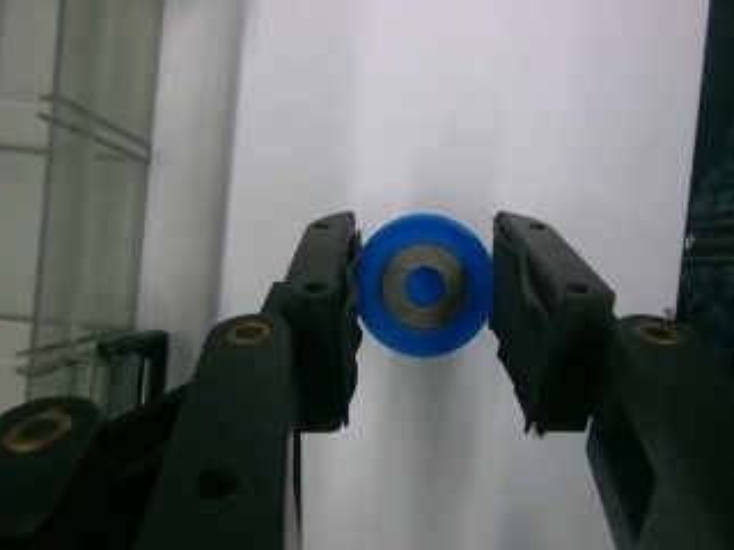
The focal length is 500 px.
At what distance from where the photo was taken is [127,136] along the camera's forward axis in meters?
0.124

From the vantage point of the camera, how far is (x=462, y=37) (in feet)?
0.435

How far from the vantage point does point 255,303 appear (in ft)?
0.452

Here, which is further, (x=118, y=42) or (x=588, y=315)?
(x=118, y=42)

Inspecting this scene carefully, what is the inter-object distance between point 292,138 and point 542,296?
0.084 m

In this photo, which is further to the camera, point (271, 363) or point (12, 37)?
point (12, 37)

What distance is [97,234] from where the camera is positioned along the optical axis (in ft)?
0.368

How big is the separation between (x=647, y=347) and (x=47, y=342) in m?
0.107

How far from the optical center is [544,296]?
0.079 meters

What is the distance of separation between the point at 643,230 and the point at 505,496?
0.082 metres

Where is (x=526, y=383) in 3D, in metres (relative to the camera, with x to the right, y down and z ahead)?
(0.028, 0.019, 0.085)

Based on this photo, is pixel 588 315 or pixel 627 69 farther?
pixel 627 69

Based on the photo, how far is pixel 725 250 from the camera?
183mm

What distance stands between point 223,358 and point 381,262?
0.117 feet

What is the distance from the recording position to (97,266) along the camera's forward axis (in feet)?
0.374

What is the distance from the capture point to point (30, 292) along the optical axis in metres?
0.142

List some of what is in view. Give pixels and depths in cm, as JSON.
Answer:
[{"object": "blue wheel", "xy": [425, 285], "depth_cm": 9.3}]

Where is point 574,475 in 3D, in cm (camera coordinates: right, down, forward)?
(5.7, 5.5, 13.3)
